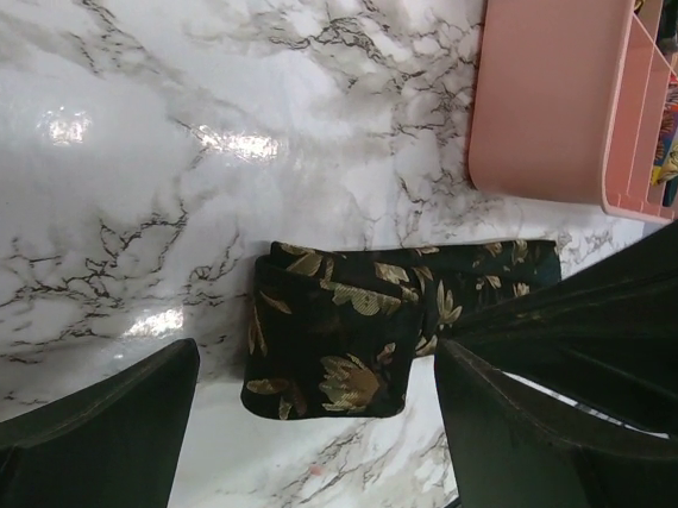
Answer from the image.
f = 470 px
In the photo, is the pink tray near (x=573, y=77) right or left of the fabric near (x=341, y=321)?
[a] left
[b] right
[b] right
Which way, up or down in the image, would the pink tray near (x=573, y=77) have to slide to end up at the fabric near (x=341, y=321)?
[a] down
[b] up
[a] down
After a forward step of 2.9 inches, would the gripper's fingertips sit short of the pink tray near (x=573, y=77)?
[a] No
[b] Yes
[b] Yes
